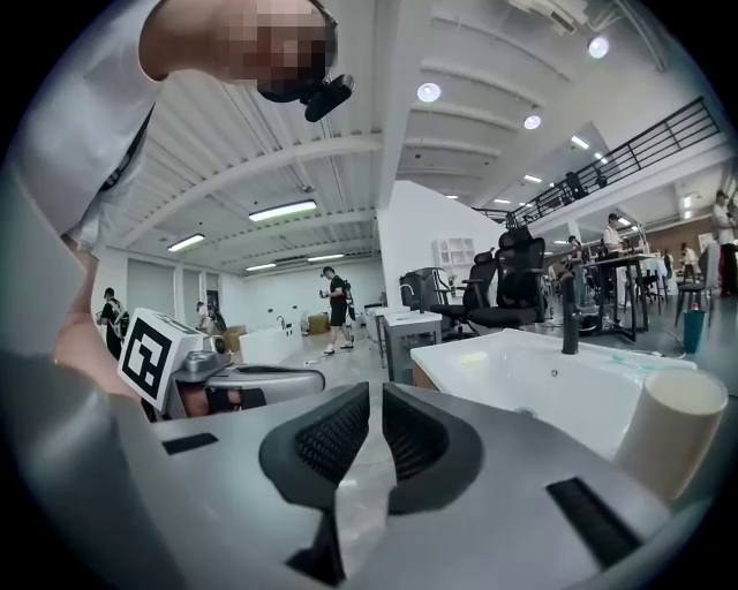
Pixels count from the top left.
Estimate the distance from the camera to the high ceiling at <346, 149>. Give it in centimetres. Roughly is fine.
168 centimeters, roughly.
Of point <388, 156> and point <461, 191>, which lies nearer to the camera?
It looks like point <388, 156> is nearer.
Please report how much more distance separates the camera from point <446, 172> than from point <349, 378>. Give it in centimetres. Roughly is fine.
436 centimeters more distance.
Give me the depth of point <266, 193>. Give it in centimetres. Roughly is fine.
Its depth is about 239 centimeters.
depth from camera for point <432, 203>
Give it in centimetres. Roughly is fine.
Close to 407 centimeters.
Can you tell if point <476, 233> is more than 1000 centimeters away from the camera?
Nope
